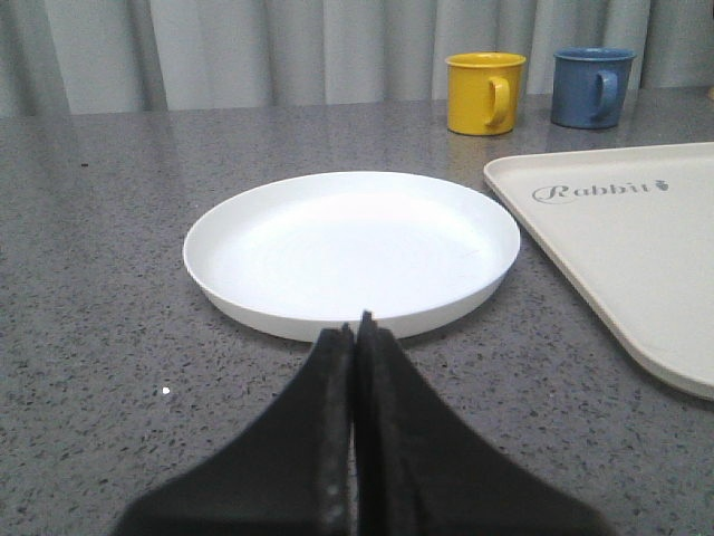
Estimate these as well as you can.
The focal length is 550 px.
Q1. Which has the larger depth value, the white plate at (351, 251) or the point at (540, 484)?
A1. white plate at (351, 251)

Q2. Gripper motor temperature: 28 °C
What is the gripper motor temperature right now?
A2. The gripper motor temperature is 28 °C.

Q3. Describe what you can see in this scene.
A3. A round, shallow white dish sits on a dark speckled surface, with a pale board or tray marked "Rabbit" to its right. A yellow mug and a blue mug stand near the back, in front of a pale panelled wall. The dark tips of the gripper reach in from the bottom of the view.

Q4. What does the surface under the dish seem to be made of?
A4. Dark speckled stone, or something like it.

